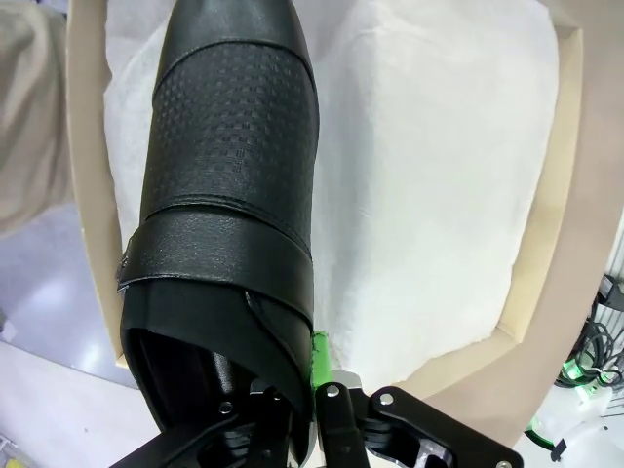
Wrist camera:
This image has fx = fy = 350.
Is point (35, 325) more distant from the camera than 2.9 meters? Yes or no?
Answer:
No.
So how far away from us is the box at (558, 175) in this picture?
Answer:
It's roughly 0.276 meters from the lens.
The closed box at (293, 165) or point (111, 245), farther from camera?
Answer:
I can't spot any closed box.
